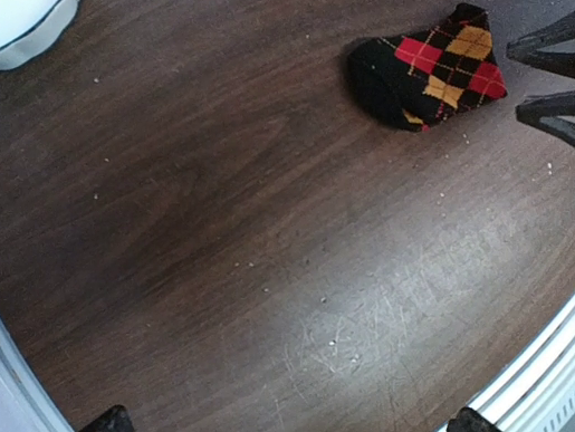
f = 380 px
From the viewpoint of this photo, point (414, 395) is 26.0 cm away.
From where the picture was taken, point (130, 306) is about 22.9 cm away.
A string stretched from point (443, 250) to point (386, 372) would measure 10.3 cm.
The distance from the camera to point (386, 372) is 25.7 cm.
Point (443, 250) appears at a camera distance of 27.5 cm.
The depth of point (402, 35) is 28.6 cm.
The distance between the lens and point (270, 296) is 24.7 cm.
